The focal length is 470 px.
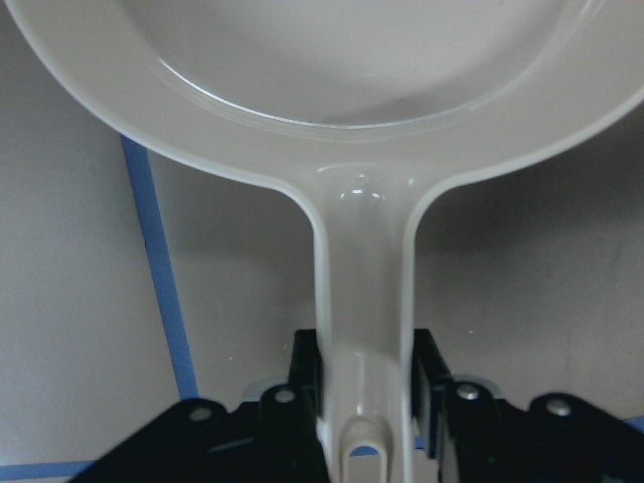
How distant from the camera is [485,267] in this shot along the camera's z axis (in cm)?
21.9

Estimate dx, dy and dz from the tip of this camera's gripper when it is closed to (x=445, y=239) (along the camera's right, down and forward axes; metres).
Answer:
(0.041, -0.039, 0.056)

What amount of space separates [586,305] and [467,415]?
0.511 ft

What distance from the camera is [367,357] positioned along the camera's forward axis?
6.07 inches

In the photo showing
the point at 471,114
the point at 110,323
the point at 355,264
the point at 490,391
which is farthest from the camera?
the point at 110,323

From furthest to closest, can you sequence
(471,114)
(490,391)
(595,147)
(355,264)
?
1. (595,147)
2. (471,114)
3. (355,264)
4. (490,391)

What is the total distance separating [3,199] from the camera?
20.9 centimetres

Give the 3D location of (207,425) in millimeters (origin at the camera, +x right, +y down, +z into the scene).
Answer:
(-26, 40, 101)

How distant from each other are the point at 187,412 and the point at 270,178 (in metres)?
0.07

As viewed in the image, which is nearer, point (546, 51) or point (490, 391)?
point (490, 391)

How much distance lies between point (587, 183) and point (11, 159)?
0.25 m

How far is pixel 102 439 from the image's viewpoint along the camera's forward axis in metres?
0.25

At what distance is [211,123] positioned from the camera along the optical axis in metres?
0.17

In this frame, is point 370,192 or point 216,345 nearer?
point 370,192

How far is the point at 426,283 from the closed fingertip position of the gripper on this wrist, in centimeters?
7.3

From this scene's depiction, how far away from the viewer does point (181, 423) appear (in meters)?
0.10

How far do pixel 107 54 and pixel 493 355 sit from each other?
0.21 m

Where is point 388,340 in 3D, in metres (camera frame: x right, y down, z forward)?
(0.019, 0.032, 0.151)

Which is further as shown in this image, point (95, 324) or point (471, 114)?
point (95, 324)

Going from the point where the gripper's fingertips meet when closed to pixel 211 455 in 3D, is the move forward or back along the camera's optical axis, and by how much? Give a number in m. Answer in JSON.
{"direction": "back", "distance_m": 0.060}

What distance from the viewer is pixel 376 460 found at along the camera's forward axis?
0.525ft

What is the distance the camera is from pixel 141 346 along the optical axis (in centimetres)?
23.2

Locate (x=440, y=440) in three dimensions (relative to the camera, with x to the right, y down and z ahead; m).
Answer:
(0.027, 0.049, 0.115)

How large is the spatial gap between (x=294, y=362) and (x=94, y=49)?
0.12 meters

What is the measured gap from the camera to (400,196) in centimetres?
15.0

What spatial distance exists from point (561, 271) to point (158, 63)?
195 mm

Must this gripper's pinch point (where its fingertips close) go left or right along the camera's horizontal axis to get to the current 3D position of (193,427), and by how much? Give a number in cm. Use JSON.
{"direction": "left", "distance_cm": 4.0}
